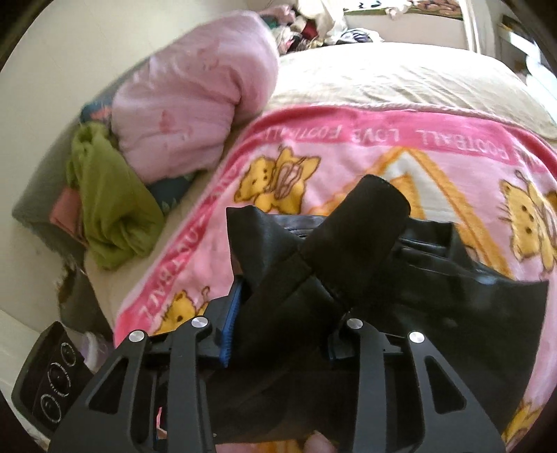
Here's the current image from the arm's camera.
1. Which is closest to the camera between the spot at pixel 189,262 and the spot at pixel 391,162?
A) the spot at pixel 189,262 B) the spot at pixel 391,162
B
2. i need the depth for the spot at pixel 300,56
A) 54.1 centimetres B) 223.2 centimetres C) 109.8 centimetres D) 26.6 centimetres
C
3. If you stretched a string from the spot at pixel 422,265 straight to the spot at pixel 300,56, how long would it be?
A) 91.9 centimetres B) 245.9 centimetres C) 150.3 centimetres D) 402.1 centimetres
C
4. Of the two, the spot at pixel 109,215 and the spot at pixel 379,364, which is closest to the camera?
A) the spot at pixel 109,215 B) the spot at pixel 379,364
B
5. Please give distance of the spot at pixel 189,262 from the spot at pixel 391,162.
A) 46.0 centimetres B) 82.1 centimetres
A
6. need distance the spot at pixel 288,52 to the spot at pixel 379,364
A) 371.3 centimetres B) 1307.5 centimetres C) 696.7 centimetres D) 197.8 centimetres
D
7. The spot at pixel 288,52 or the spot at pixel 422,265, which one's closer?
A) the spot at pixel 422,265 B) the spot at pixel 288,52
A
